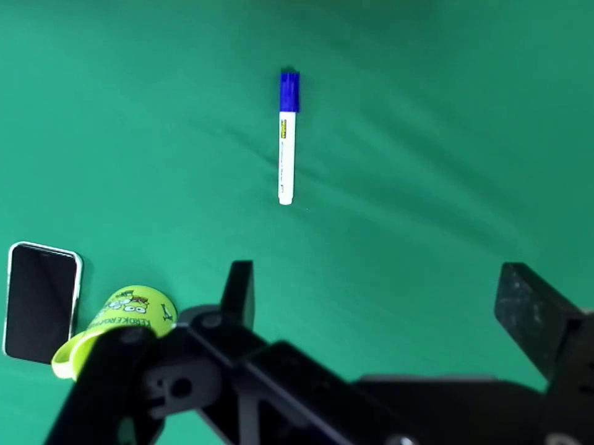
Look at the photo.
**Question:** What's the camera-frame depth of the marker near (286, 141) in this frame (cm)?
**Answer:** ~45.8 cm

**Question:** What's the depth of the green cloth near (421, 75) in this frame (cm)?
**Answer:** ~45.6 cm

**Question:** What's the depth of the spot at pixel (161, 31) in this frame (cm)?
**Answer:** ~42.9 cm

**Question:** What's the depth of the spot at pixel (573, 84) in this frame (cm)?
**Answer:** ~46.7 cm

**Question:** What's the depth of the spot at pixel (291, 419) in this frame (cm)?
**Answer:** ~8.3 cm

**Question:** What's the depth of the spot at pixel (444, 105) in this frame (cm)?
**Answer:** ~46.7 cm

